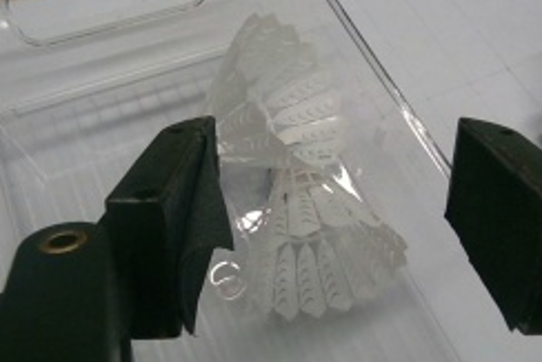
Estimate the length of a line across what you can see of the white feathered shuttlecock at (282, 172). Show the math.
Real span ≈ 11.8 cm
Edge pixels: (229, 48), (341, 309)
Apparent span = sqrt((341 - 229)^2 + (309 - 48)^2) = 284 px
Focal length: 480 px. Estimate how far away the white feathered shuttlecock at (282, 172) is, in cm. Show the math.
Distance from the camera = focal length * real span / apparent span = 480 * 11.8 / 284 = 19.9 cm
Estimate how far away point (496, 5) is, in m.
0.32
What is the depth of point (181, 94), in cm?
25.6
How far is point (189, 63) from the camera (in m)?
0.27
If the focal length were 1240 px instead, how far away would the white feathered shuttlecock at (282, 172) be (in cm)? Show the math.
Distance from the camera = focal length * real span / apparent span = 1240 * 11.8 / 284 = 51.5 cm
